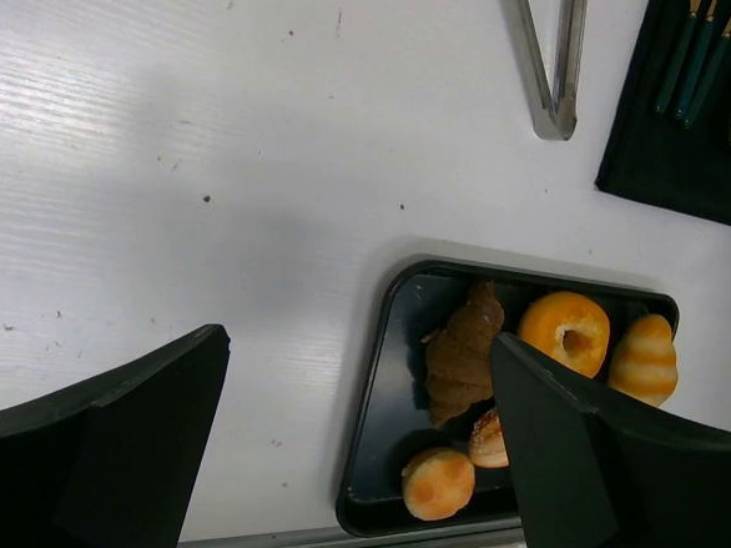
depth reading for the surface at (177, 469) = 113 millimetres.
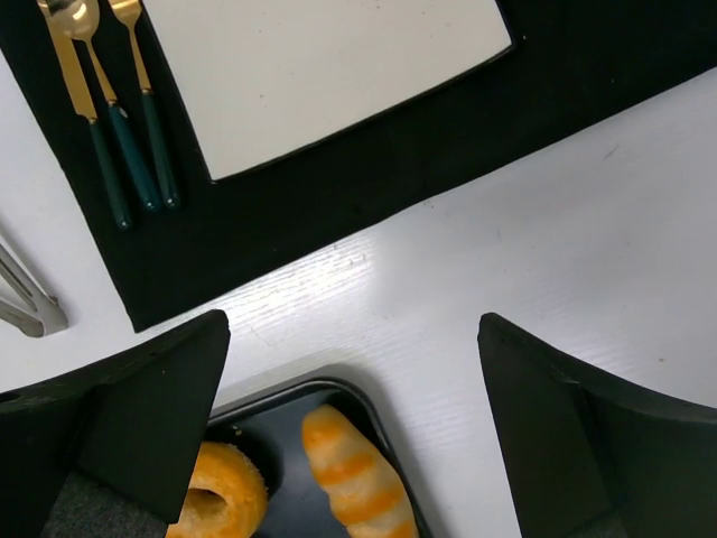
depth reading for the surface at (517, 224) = 294 millimetres.
